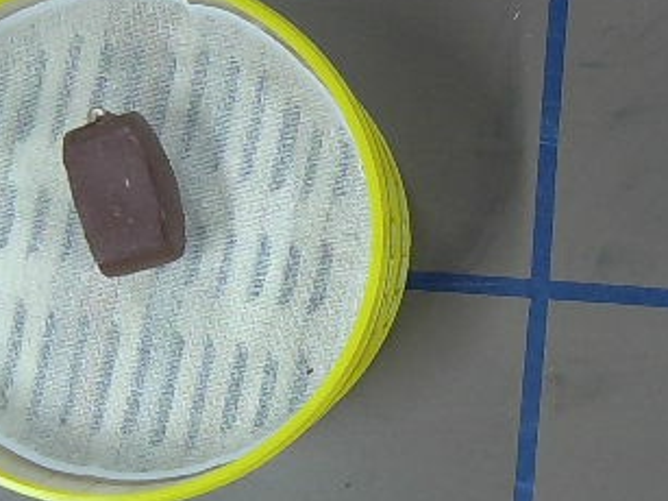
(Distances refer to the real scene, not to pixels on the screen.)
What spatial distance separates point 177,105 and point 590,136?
211mm

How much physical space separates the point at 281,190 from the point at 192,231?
0.144ft

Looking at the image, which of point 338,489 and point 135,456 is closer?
point 135,456

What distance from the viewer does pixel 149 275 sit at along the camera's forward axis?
45.9cm

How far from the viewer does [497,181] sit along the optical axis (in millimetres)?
521

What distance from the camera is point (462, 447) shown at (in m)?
0.523

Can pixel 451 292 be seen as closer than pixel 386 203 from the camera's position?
No

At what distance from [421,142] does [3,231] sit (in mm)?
203

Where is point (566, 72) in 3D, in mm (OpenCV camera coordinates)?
(121, -93, 516)

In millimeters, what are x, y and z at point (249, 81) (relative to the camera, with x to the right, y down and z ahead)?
(-36, -73, 444)

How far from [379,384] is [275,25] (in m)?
0.204

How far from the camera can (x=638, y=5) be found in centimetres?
51.2

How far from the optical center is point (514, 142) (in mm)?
520

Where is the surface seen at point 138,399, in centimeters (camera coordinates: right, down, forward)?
(-8.5, 6.5, 46.0)

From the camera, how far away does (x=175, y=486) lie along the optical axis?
0.432 m

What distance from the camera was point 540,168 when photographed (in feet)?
1.700

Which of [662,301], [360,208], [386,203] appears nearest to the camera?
[386,203]

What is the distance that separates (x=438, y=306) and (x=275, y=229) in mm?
117

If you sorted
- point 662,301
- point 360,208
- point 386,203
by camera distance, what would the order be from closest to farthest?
point 386,203 < point 360,208 < point 662,301

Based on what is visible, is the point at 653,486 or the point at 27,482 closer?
the point at 27,482

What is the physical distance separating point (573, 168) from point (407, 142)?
88 millimetres

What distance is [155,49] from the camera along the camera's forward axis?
1.475 ft

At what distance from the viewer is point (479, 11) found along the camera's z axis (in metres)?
0.521
